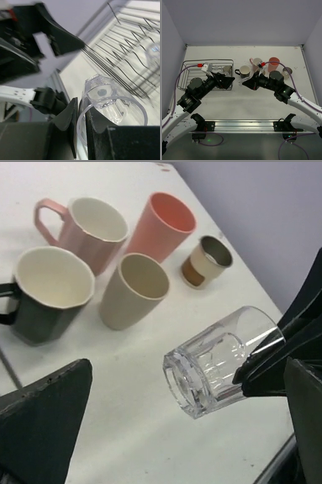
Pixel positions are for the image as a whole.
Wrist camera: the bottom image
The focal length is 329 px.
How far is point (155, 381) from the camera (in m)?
0.493
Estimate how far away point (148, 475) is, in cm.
41.3
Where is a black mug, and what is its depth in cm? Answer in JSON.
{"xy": [47, 295], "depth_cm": 35.7}
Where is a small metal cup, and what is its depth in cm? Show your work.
Pixel: (207, 260)
Edges: (186, 281), (222, 244)
Size in pixels = sqrt((222 - 186)^2 + (281 - 244)^2) = 52 px
True size ≈ 10.4 cm
Depth = focal length * true size / size in pixels = 329 * 10.4 / 52 = 65.8 cm
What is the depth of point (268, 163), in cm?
77.8
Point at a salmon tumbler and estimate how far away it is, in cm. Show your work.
Pixel: (163, 225)
Edges: (140, 219), (184, 239)
Size in pixels = sqrt((184 - 140)^2 + (239 - 219)^2) = 48 px
True size ≈ 7.7 cm
Depth = focal length * true size / size in pixels = 329 * 7.7 / 48 = 52.8 cm
